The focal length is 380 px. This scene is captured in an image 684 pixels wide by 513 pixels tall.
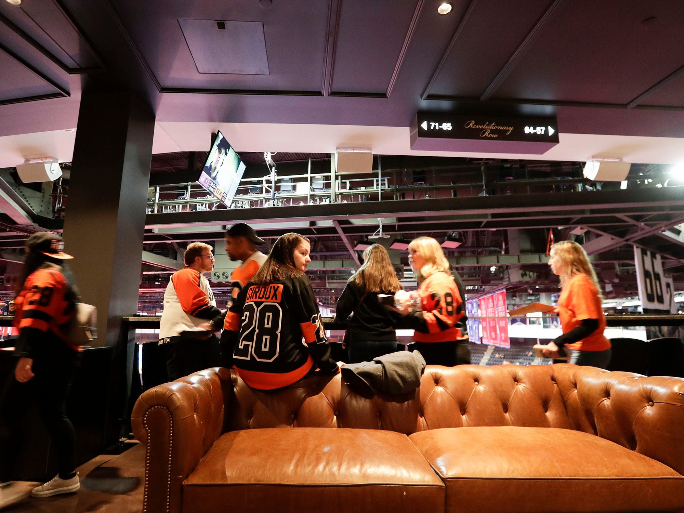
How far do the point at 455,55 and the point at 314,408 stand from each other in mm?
3227

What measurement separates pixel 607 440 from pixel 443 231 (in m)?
8.51

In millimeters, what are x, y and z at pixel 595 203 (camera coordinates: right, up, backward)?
(4189, 883, -6685)

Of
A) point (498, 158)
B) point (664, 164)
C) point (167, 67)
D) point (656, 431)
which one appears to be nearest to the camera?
point (656, 431)

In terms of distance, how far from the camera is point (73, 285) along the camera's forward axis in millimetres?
2304

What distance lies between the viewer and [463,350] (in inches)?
109

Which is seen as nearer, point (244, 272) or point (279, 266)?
point (279, 266)

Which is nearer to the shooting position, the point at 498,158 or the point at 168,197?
the point at 498,158

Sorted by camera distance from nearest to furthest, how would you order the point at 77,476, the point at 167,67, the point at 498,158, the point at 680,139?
the point at 77,476
the point at 167,67
the point at 680,139
the point at 498,158

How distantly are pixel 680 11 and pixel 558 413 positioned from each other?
3260mm

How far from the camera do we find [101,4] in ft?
8.91

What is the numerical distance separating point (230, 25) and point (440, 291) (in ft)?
8.71

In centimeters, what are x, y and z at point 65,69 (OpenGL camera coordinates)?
(-252, 169, -333)

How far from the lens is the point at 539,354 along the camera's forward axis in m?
2.70

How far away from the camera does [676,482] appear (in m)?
1.68

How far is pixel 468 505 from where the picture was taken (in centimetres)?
156

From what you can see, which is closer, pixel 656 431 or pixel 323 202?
pixel 656 431

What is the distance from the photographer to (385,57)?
352 centimetres

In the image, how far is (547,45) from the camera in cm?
347

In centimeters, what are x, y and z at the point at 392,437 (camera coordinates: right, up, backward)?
(25, -90, -193)

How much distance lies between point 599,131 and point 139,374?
19.5 feet

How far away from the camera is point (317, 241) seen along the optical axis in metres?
12.2

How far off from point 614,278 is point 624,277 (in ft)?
1.58
